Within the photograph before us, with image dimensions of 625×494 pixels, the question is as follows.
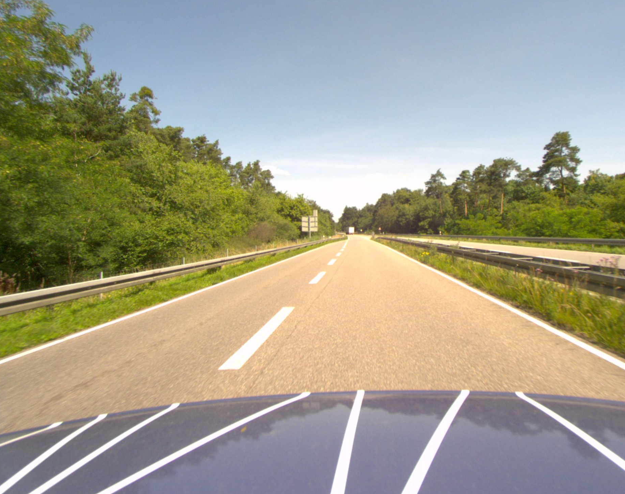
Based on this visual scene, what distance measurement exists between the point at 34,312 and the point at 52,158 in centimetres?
502

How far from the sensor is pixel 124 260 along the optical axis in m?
18.6

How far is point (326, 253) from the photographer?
25.0 meters

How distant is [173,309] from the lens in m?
8.09

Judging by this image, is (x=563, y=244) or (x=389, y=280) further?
(x=563, y=244)

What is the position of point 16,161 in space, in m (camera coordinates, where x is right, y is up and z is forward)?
(-7.63, 2.26, 9.46)

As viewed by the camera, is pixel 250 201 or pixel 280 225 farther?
pixel 280 225

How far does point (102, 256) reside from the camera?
16562 millimetres

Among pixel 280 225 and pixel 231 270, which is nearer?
pixel 231 270

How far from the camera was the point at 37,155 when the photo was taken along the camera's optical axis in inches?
358

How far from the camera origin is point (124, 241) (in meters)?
17.1

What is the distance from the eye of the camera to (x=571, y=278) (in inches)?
198

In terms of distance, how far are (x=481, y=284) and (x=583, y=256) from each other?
37.6ft

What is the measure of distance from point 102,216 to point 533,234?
32.2 meters

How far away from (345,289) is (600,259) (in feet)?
43.0

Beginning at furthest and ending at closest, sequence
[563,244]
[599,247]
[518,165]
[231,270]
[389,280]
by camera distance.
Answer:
1. [518,165]
2. [563,244]
3. [599,247]
4. [231,270]
5. [389,280]

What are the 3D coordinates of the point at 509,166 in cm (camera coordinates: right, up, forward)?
(4078, 1646, 5753)

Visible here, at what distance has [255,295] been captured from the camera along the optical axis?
30.2ft

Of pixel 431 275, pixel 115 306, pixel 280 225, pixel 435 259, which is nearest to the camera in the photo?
pixel 115 306

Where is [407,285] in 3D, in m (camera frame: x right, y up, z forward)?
(2.96, -1.19, 9.18)

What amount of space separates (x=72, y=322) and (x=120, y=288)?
1329 millimetres

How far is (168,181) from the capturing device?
1092 inches

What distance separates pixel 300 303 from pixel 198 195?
2163 centimetres
